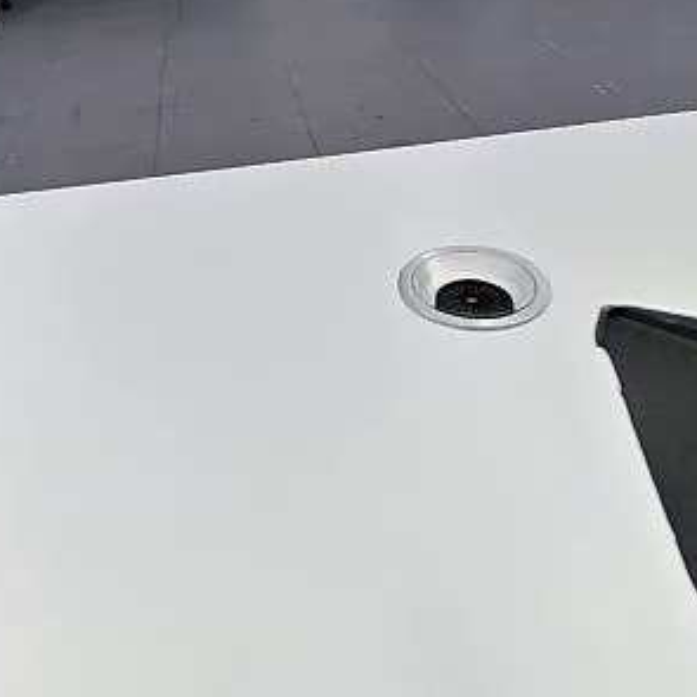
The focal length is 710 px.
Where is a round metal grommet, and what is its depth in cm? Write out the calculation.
Pixel: (461, 287)
Opposite edges: (400, 288), (549, 288)
Apparent size = 549 − 400 = 149 px
True size ≈ 6.7 cm
Distance from the camera = focal length × true size / apparent size = 710 × 6.7 / 149 = 31.9 cm
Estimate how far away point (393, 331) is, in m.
0.311
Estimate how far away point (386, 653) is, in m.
0.193
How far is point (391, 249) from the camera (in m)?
0.369
